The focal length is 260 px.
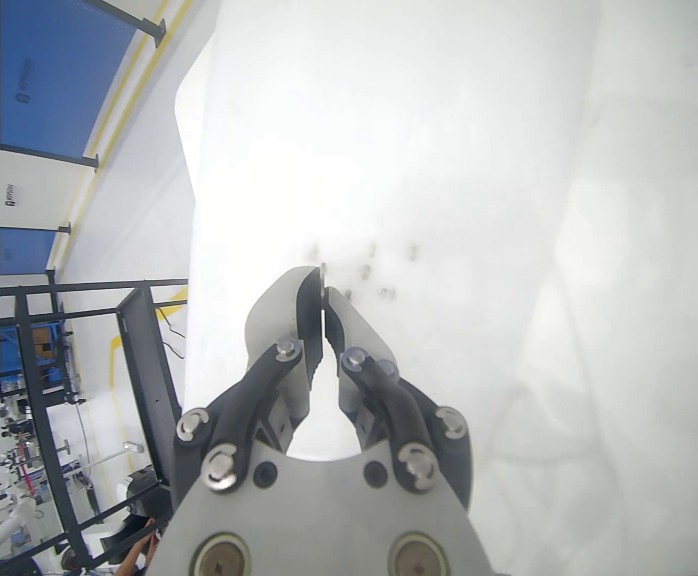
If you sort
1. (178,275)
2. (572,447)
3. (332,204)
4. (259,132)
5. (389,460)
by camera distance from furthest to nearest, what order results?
(178,275) → (259,132) → (332,204) → (572,447) → (389,460)

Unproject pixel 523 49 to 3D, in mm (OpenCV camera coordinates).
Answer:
(114, -141, 138)

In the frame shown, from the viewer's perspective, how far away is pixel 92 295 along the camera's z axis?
254.0cm

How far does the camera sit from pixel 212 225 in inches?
12.65

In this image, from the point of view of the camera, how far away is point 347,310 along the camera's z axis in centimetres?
11.6

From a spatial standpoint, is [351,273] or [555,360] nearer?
[555,360]

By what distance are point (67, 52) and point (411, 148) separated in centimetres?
245.7

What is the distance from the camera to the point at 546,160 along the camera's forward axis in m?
0.14

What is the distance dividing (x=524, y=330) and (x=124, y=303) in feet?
4.28

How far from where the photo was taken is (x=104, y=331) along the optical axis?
2.45 metres

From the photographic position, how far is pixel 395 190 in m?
0.19

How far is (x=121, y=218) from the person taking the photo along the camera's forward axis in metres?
2.06

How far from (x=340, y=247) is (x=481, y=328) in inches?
4.70

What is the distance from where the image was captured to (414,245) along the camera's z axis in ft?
0.60

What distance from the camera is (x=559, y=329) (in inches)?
5.60

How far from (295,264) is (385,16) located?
205 mm

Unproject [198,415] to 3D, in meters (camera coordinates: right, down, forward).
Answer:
(-0.039, 0.037, 0.076)

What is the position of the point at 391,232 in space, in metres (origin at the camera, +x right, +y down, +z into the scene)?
(0.045, -0.043, 0.193)

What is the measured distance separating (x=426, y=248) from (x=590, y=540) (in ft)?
0.69

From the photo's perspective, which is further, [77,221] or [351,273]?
[77,221]

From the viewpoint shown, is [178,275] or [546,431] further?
[178,275]

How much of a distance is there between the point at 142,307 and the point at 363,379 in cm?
112.5

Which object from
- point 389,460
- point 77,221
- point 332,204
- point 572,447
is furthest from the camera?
point 77,221
